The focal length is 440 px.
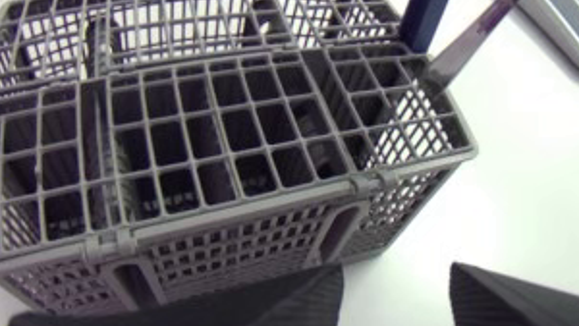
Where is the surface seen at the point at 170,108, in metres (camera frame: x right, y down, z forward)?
(-0.051, -0.022, 0.181)

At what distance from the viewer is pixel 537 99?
400 mm

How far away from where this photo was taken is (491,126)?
1.190ft

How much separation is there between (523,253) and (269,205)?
0.776ft

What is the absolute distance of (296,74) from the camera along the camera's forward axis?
0.194 metres

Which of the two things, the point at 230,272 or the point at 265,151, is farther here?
the point at 230,272

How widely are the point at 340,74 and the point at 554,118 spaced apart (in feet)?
1.020

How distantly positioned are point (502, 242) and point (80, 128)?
28.7 centimetres

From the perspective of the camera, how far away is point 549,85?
41.9cm

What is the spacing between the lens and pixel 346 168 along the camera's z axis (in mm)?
169

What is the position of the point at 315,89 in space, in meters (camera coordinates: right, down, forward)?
(0.011, -0.031, 0.186)

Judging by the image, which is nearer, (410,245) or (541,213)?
(410,245)

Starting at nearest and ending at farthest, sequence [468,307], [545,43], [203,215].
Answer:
1. [468,307]
2. [203,215]
3. [545,43]

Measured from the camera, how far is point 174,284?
19.8cm

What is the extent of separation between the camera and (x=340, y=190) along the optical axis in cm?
16.3

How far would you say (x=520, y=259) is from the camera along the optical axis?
0.951 feet

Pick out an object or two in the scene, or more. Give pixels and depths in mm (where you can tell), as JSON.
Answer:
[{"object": "slim utensil", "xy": [485, 24]}, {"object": "basket", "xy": [201, 135], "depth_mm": 179}]

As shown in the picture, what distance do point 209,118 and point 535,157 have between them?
31.0 centimetres
